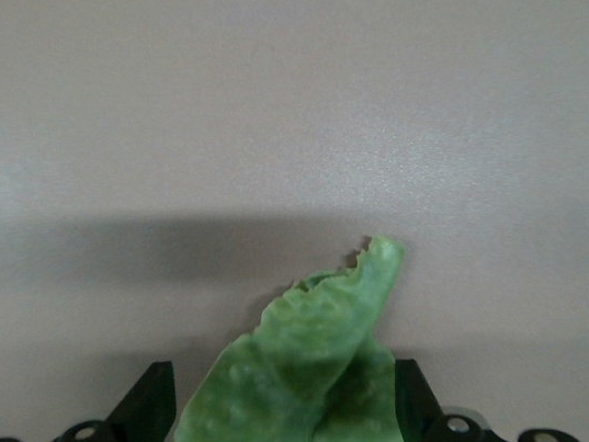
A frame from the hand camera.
<question>camera to the point at (550, 361) distance pls
Use cm. Leave out the unit.</question>
<answer>17.2</answer>
<question>lettuce visible?</question>
<answer>Yep.</answer>
<question>Give the depth of the point at (497, 339) relative to the camera. Use cm. Leave out the unit.</question>
<answer>17.4</answer>
